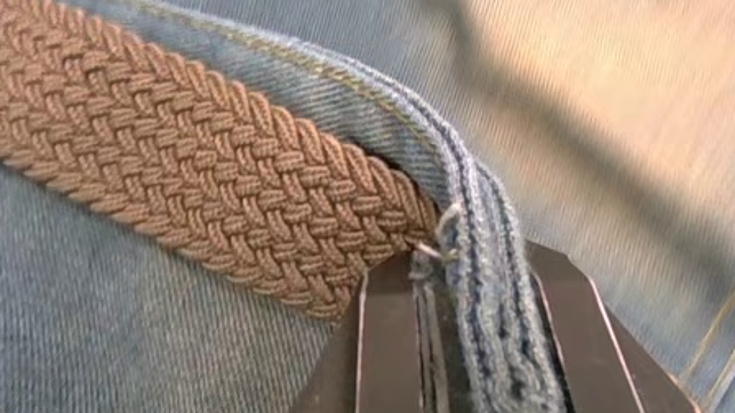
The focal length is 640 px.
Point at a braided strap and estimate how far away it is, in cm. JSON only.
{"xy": [169, 148], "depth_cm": 10.2}
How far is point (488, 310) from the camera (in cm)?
6.7
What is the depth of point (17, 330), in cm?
10.0
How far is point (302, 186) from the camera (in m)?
0.099
